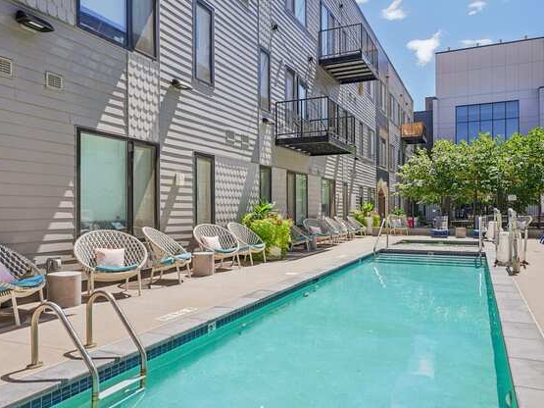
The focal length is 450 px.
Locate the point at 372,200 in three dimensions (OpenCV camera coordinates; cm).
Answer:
(469, -16, 2076)

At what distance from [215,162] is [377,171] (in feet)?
46.2

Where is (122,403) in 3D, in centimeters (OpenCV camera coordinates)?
(-104, 138, 314)

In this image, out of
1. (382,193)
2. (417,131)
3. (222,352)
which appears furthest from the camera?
(417,131)

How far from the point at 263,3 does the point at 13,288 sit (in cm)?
912

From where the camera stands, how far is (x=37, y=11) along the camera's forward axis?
551 cm

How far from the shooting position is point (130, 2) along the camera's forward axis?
7010 mm

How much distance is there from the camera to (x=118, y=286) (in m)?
6.37

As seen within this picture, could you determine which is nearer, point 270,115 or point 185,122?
point 185,122

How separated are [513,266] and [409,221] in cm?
1435

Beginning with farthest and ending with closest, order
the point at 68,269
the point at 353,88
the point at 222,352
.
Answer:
the point at 353,88 > the point at 68,269 > the point at 222,352

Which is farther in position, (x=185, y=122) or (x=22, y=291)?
(x=185, y=122)

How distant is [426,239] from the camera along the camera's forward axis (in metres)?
15.4

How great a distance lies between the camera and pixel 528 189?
56.5 ft

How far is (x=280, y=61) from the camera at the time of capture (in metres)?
12.0

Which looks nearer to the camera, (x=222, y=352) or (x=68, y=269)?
(x=222, y=352)

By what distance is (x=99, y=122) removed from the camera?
636 cm

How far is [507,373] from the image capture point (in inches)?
131

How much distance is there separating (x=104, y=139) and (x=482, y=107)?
103ft

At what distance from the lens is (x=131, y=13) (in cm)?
704

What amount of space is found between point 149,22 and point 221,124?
8.14ft

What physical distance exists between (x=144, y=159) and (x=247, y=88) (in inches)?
154

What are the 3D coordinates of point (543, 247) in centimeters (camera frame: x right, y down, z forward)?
(757, 122, 1235)
